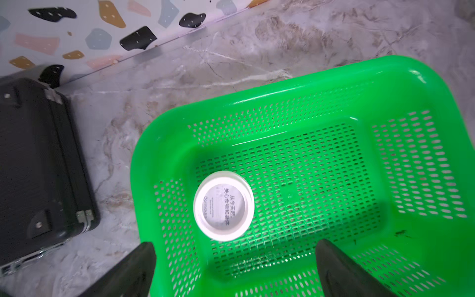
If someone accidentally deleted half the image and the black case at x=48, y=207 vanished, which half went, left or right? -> Left
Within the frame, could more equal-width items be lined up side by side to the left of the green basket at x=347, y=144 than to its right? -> Yes
